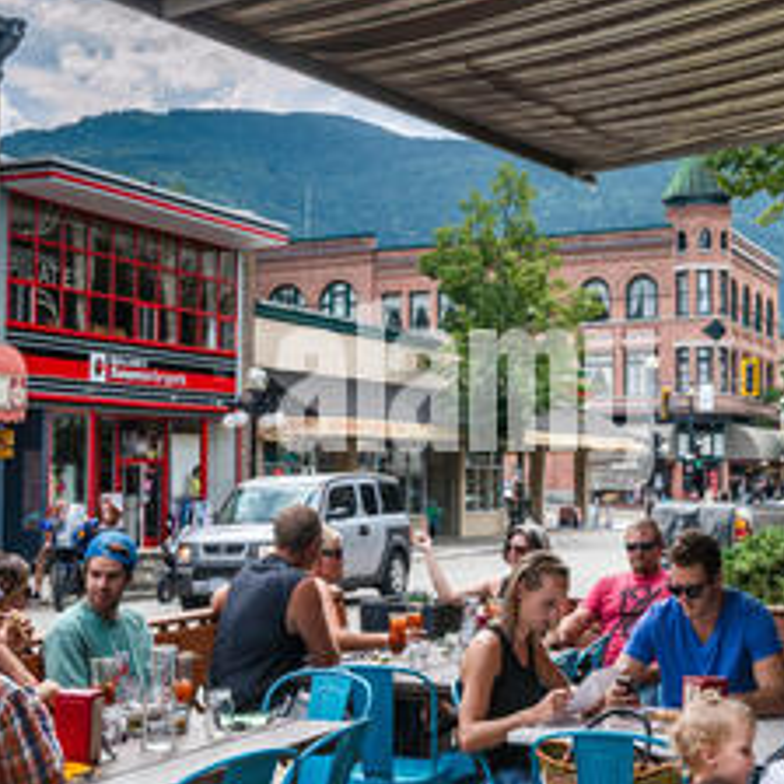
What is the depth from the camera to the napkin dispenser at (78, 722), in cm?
445.7
